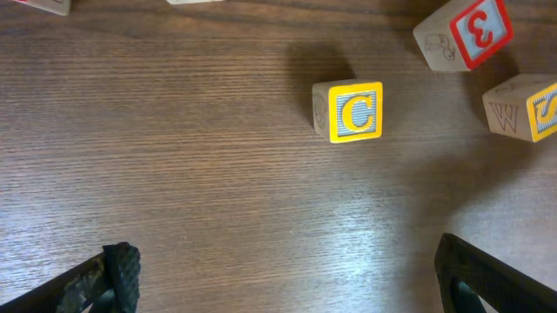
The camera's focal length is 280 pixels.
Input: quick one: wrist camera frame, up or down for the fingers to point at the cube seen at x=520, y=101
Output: up
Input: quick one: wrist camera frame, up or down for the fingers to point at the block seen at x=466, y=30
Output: up
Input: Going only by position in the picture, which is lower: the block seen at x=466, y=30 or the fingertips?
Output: The fingertips
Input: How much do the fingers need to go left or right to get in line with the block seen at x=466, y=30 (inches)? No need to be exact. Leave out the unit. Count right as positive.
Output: 4
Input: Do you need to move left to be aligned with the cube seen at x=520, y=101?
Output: No
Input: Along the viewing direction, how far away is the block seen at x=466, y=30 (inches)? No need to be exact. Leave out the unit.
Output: 6
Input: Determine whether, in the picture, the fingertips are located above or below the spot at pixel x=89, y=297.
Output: Above
